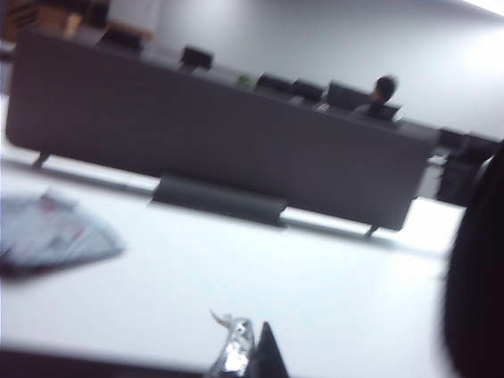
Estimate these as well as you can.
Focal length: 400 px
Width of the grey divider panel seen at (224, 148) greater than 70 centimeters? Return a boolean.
False
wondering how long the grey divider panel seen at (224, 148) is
~123.2 centimeters
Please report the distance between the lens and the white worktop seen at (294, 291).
~83.2 centimeters
